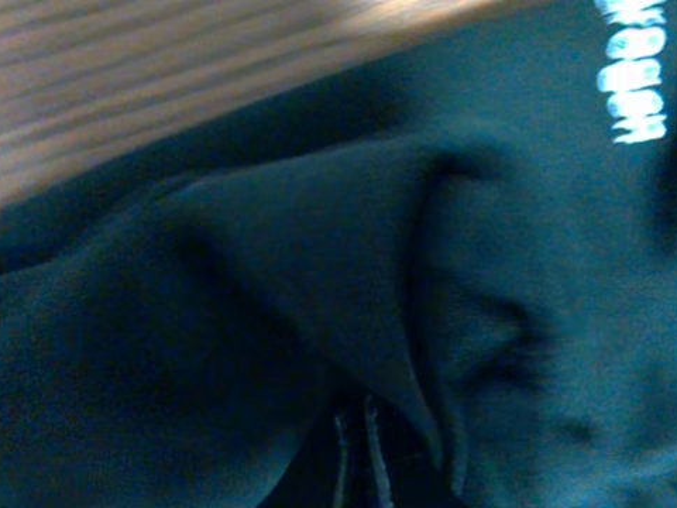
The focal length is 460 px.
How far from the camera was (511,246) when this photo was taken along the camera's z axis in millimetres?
128

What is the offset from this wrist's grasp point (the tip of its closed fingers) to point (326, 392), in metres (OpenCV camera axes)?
(-0.007, 0.005, 0.033)

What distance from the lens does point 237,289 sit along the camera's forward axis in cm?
12.3

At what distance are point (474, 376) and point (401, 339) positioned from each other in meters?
0.025

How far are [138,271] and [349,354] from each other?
0.194 ft

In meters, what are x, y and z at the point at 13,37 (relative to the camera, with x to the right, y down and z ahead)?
(-0.082, -0.055, 0.119)

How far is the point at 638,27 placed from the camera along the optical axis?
12.4 centimetres

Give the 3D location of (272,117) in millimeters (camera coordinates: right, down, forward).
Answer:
(-17, -36, 123)

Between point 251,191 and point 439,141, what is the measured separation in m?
0.052

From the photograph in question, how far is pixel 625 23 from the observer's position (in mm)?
124

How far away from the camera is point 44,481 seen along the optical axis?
0.124 metres

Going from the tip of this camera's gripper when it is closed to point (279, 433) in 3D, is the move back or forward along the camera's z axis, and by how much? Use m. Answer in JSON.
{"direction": "forward", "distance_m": 0.034}

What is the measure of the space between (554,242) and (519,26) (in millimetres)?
61

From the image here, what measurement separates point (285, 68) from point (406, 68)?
0.111ft

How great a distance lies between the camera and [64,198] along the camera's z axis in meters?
0.122

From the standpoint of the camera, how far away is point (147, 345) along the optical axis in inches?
4.85

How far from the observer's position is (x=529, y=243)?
12.8cm

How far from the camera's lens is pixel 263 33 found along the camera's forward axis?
0.127 metres

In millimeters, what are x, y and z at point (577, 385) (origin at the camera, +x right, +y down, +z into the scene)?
(71, 39, 131)

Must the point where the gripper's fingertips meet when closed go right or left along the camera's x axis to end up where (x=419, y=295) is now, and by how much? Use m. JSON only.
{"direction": "right", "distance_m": 0.019}

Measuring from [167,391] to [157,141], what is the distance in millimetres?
67

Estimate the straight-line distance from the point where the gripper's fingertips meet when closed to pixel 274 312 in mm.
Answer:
40
